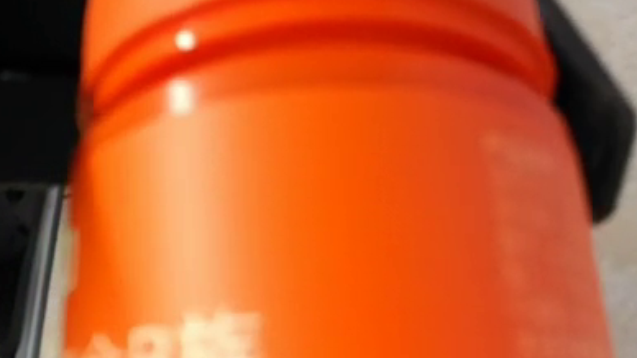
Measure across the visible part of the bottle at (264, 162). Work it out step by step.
Actual span ≈ 4.5 cm
Opposite edges: (74, 162), (577, 162)
Apparent span = 577 − 74 = 503 px
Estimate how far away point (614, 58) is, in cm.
58.3
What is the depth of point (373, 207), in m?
0.058
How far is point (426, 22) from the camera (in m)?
0.068
